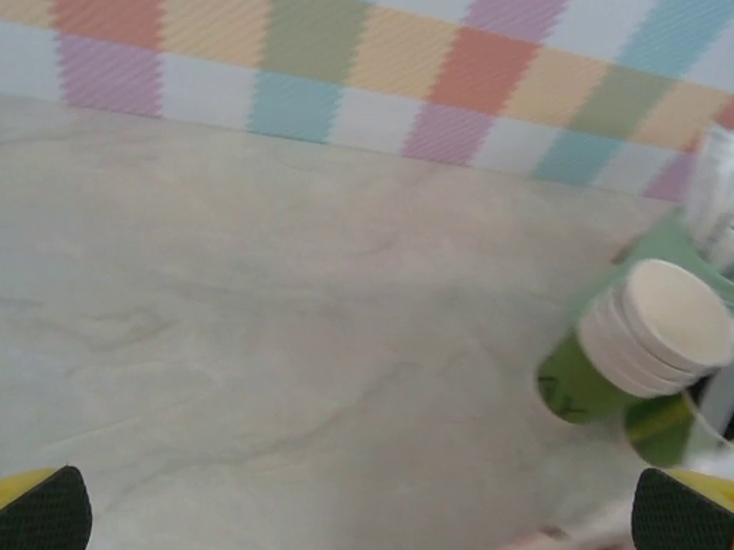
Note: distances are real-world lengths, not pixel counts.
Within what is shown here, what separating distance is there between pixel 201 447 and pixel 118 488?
0.195 ft

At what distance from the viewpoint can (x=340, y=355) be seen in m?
0.470

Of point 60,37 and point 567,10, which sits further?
point 567,10

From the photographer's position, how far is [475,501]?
433 millimetres

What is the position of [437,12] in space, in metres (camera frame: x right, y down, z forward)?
(0.064, -0.238, 0.508)

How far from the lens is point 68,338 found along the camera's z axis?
405 mm

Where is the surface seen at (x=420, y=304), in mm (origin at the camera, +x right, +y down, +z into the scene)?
(51, 28, 530)

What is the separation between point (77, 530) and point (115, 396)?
1.094 ft

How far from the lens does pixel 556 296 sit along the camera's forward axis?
0.596 meters

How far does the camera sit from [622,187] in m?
0.742

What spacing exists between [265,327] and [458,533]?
222 mm

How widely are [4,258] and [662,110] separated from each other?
68.2cm

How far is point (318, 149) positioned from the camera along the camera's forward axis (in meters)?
0.610

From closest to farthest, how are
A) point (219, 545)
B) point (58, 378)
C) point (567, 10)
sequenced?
1. point (219, 545)
2. point (58, 378)
3. point (567, 10)

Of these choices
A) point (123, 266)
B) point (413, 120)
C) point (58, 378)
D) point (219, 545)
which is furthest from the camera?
point (413, 120)

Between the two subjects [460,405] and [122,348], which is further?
[460,405]

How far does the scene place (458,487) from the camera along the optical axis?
43.5cm

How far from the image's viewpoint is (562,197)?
702mm

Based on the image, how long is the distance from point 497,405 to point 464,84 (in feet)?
1.061

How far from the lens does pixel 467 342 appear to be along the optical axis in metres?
0.521

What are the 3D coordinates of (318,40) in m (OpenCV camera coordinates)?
(-0.044, -0.216, 0.515)

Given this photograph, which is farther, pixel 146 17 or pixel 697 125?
pixel 697 125

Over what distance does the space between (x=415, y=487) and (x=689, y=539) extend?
367 mm
